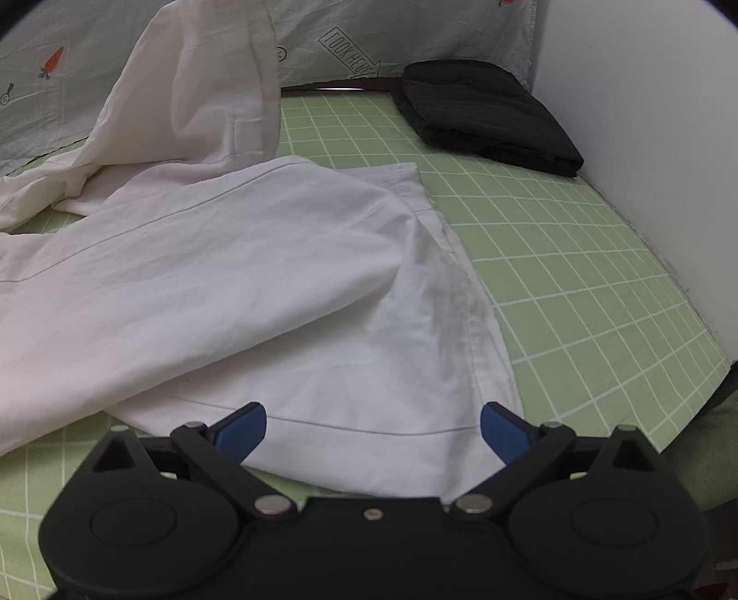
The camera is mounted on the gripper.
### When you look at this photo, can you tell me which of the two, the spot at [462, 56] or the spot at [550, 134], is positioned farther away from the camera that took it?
spot at [462, 56]

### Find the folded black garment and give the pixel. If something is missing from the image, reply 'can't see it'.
[485, 115]

